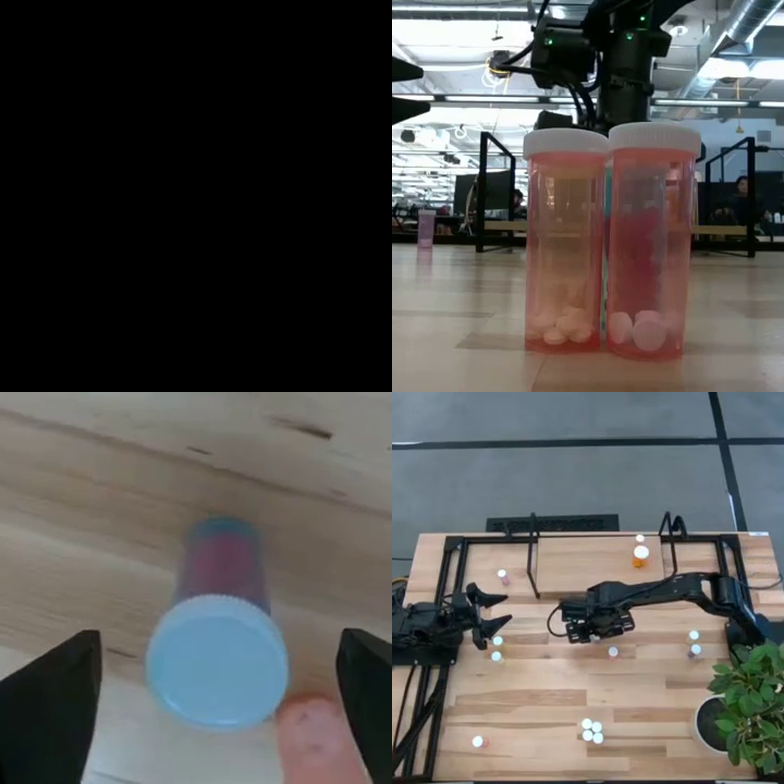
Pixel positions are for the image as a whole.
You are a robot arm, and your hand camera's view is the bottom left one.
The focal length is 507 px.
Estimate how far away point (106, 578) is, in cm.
16.6
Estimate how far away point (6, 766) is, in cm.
6.3
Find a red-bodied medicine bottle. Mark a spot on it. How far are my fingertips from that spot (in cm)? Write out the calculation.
Where the fingertips would meet: pixel (213, 650), depth: about 10.9 cm
Red-bodied medicine bottle: pixel (217, 629), depth: about 9.6 cm
Ahead = object depth - fingertip depth = 9.6 - 10.9 = -1.3 cm
Right of the fingertips: about 0.0 cm
Down from the fingertips: about -0.6 cm
Distance = sqrt(ahead^2 + right^2 + down^2) = sqrt((-1.3)^2 + 0.0^2 + (-0.6)^2) = 1.4 cm
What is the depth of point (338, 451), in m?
0.140
